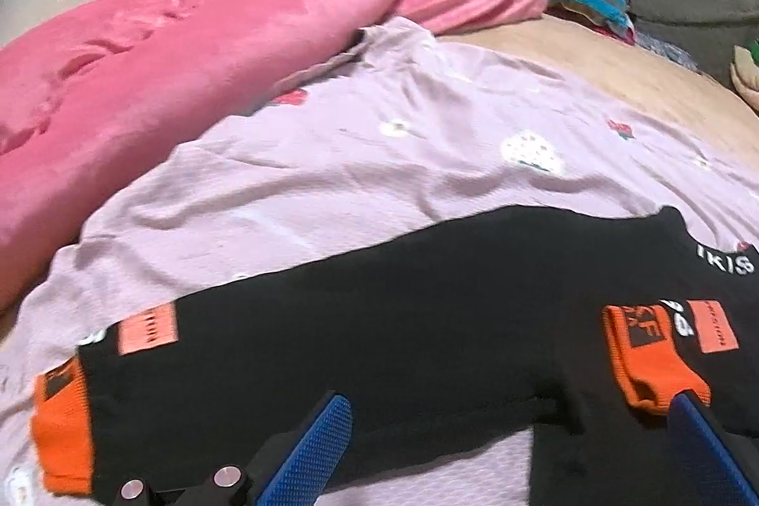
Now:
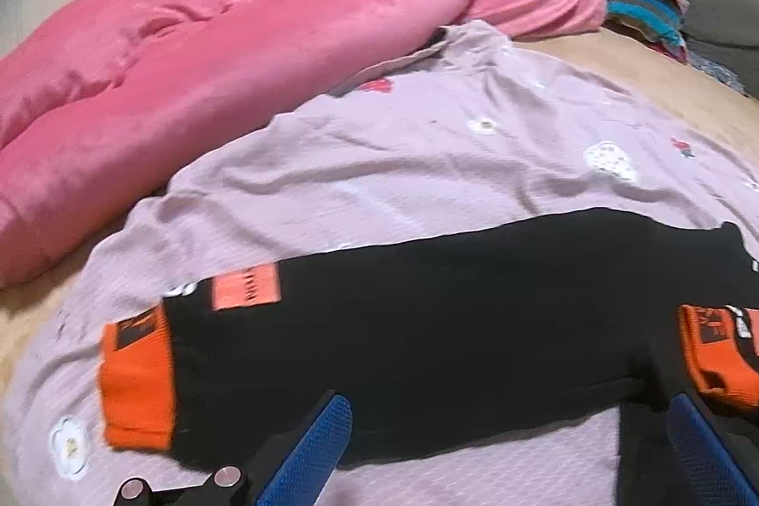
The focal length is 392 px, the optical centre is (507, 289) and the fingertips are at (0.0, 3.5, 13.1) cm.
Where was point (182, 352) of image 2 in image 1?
[96, 399]
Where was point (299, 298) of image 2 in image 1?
[196, 336]
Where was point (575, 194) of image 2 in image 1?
[484, 193]
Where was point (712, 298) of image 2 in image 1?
[645, 293]
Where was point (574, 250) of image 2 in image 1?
[474, 257]
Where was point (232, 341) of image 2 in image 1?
[139, 385]
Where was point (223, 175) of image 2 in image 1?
[131, 214]
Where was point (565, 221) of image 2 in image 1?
[468, 225]
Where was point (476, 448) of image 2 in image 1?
[364, 486]
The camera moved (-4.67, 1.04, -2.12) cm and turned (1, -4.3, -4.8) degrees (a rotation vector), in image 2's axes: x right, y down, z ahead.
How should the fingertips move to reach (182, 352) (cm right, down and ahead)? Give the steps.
Match in image 1: (96, 399)
Lens distortion: too large to triangulate
Depth ≈ 15.1 cm
Right of the camera ≈ -17.1 cm
Down from the camera ≈ 3.3 cm
From the fingertips = (right, down, depth) - fingertips = (-17.1, 3.3, 15.1) - (0.0, 3.5, 13.1) = (-17.1, -0.2, 2.0) cm
Is that point where the fingertips would close? no
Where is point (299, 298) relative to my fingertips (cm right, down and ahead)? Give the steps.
Match in image 1: (196, 336)
Lens distortion: too large to triangulate
Depth ≈ 20.0 cm
Right of the camera ≈ -11.8 cm
Down from the camera ≈ 0.5 cm
From the fingertips = (right, down, depth) - fingertips = (-11.8, 0.5, 20.0) - (0.0, 3.5, 13.1) = (-11.8, -3.0, 6.9) cm
Is that point where the fingertips would close? no
